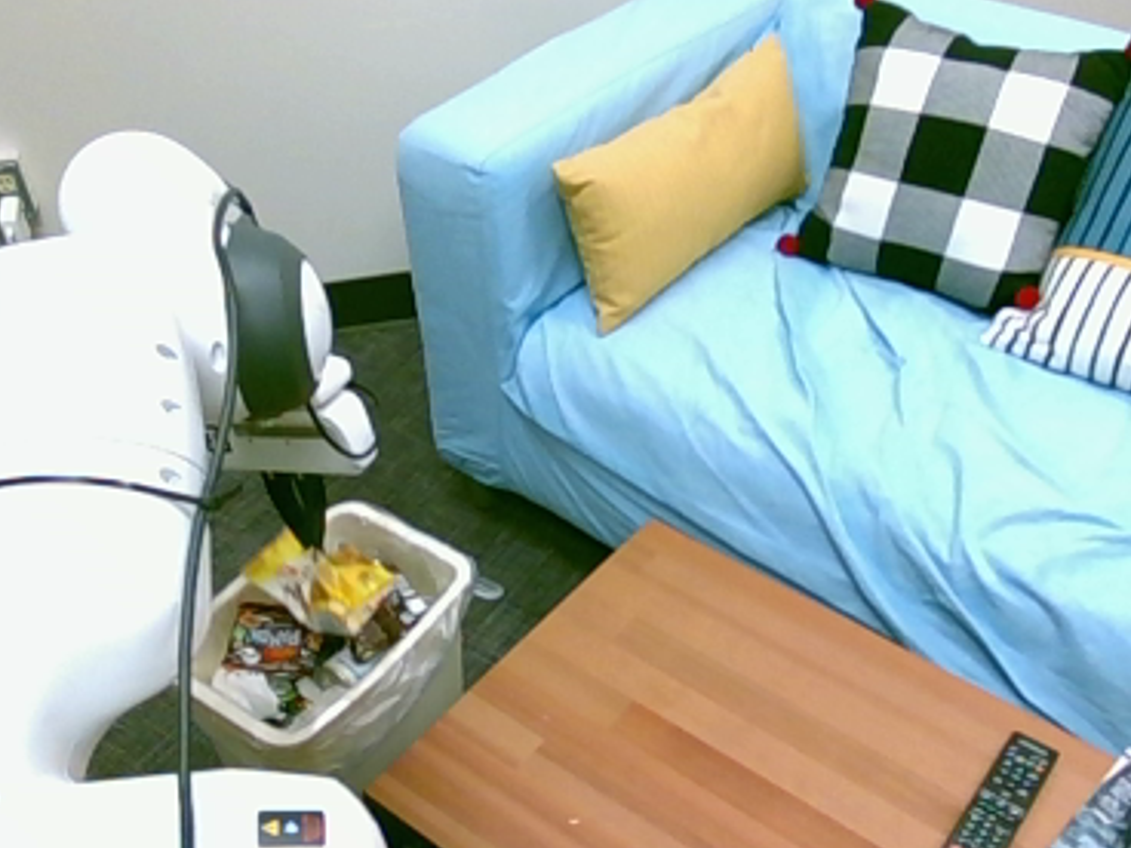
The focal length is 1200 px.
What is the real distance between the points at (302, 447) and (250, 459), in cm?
7.2
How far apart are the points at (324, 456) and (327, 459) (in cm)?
0.4
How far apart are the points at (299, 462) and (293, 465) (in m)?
0.010
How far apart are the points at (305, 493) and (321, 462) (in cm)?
5.6
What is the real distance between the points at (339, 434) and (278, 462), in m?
0.096
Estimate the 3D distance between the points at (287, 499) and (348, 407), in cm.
14.3
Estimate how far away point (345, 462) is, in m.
1.169
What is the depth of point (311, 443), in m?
1.173
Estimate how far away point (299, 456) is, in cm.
118.9
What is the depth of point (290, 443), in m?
1.185
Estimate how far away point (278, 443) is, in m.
1.191
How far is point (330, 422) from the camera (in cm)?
113.9
